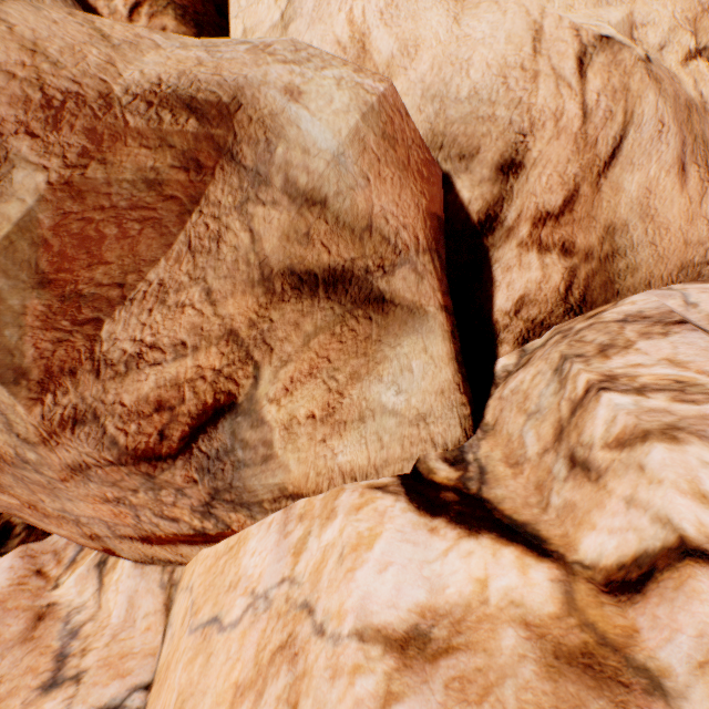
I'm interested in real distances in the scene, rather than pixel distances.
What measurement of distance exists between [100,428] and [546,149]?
6.80 m

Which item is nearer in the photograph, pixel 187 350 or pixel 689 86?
pixel 187 350

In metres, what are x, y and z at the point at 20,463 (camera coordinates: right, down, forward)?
(-3.72, 1.21, 3.94)

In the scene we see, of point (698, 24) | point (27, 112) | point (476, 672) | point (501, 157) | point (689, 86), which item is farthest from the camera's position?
point (698, 24)

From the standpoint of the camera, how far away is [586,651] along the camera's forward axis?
1.78 metres

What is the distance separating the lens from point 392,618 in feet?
7.82

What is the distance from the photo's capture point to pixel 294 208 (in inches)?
157

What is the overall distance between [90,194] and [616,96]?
7087mm

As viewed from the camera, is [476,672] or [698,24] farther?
[698,24]

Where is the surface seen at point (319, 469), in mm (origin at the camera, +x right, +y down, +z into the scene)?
(-408, 1342, 4148)

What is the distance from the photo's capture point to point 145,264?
3.89m

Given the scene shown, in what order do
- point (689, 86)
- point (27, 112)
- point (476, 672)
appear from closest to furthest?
point (476, 672)
point (27, 112)
point (689, 86)

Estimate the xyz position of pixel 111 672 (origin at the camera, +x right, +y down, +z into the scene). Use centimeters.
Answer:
(-285, 374, 416)

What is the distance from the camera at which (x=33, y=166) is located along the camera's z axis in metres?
3.27

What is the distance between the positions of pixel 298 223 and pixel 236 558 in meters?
3.88

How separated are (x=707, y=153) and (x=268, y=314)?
749 cm

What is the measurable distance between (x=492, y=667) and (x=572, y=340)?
3.57 metres

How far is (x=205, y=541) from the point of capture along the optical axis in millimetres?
4484

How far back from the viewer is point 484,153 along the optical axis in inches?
202

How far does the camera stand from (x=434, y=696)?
1901 mm

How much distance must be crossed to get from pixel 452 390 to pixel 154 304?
3615mm

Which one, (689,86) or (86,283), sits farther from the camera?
(689,86)

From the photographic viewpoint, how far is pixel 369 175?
13.1 ft
